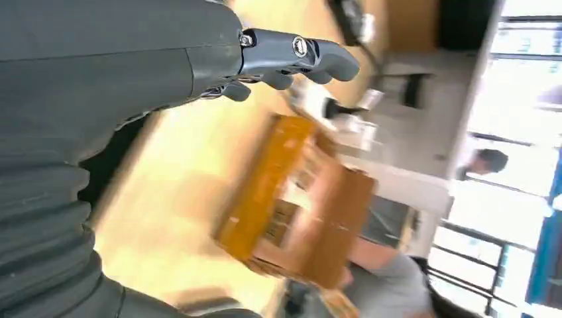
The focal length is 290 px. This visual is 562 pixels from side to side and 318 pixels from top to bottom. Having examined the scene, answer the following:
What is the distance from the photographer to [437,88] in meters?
0.713

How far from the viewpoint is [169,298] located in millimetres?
335

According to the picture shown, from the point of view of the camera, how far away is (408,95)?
0.719 metres

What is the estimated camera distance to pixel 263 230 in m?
0.358

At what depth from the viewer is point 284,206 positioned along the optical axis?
0.367 metres

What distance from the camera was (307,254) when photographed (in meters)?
0.461

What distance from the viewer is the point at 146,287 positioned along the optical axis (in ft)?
0.990

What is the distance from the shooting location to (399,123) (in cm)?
71.4

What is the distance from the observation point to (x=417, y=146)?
0.674 m
